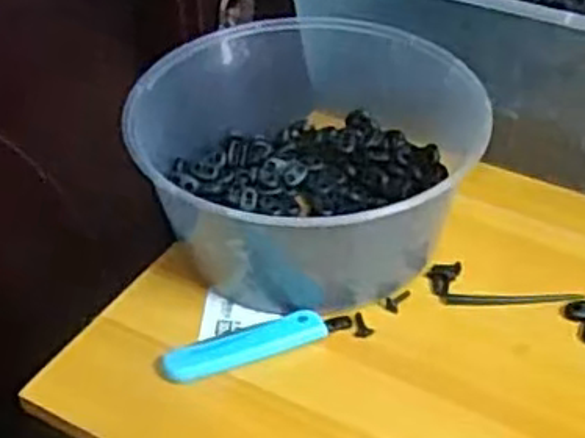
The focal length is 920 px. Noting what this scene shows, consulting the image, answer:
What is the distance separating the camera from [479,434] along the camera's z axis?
514 millimetres

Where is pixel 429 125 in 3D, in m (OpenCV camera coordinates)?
(0.099, -0.067, 0.667)

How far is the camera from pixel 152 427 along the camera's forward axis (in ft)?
1.697

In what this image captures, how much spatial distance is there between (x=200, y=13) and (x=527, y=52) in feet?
0.823

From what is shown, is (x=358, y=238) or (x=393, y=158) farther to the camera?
(x=393, y=158)

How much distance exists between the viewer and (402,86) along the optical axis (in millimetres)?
682

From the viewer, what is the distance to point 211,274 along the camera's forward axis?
608 mm

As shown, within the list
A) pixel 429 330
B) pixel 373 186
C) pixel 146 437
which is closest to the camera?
pixel 146 437

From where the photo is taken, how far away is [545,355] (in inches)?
21.76

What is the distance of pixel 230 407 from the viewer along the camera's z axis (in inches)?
20.89

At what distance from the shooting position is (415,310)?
0.581 meters

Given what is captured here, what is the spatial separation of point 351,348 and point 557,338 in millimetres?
127

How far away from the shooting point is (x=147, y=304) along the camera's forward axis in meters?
0.589

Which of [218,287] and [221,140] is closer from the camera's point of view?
[218,287]

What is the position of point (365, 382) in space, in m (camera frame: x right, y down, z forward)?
(0.043, 0.097, 0.543)

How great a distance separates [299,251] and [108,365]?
0.134 m

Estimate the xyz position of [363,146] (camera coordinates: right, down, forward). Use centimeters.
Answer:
(5.2, -5.3, 67.5)

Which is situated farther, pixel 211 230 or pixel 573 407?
pixel 211 230

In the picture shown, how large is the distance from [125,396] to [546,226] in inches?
13.42

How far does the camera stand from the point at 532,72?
675mm

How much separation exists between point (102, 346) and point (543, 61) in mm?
371

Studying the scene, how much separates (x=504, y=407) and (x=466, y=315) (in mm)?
71

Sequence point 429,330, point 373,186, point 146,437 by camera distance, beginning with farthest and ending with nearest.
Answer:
point 373,186 → point 429,330 → point 146,437
